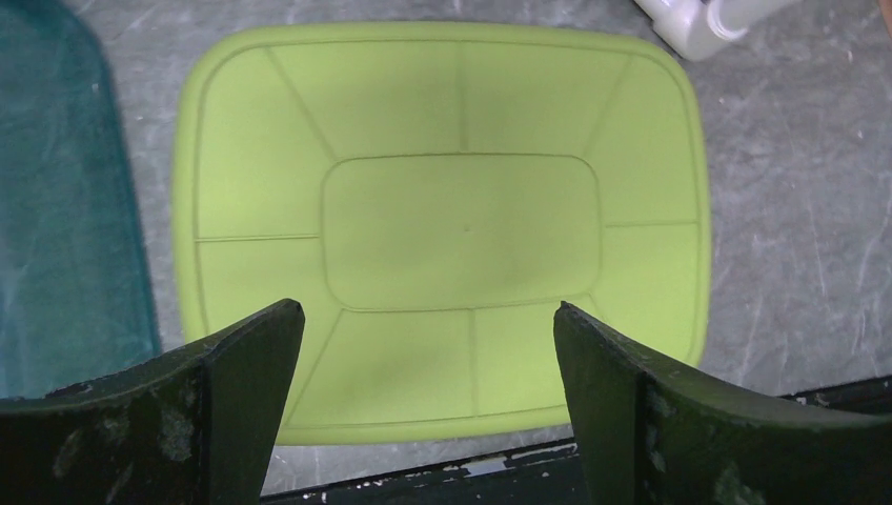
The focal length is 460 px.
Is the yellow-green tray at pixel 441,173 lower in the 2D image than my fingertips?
no

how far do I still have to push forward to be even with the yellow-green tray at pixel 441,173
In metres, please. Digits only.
0.116

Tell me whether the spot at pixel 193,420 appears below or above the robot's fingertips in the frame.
below

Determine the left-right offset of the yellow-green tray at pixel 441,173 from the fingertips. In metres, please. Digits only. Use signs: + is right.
0.003

